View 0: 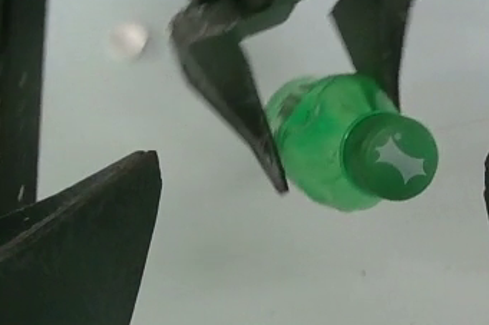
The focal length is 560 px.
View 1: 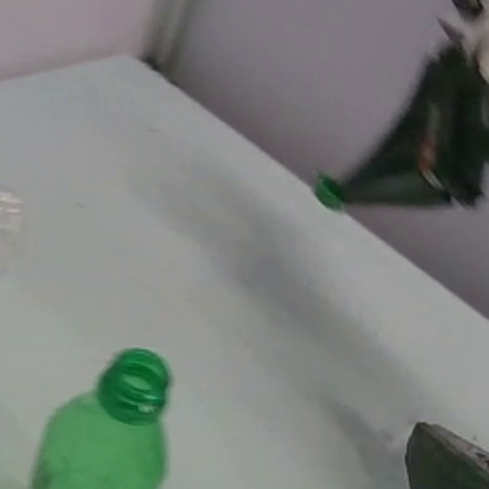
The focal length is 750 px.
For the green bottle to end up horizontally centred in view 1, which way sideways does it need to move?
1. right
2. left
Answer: 1
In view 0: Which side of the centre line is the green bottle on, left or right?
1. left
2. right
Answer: 2
